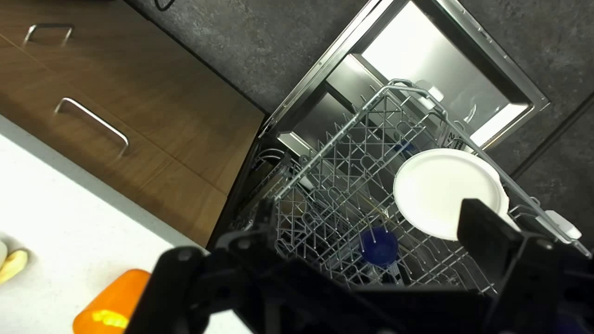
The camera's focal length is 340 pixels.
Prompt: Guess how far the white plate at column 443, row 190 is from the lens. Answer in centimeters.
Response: 58.6 cm

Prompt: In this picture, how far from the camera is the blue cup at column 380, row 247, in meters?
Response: 0.695 m

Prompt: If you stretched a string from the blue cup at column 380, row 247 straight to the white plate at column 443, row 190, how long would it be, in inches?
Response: 7.2 in

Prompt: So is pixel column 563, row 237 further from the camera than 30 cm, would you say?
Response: yes

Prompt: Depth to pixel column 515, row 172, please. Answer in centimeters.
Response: 133.0 cm

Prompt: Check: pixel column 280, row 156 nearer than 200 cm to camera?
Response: yes

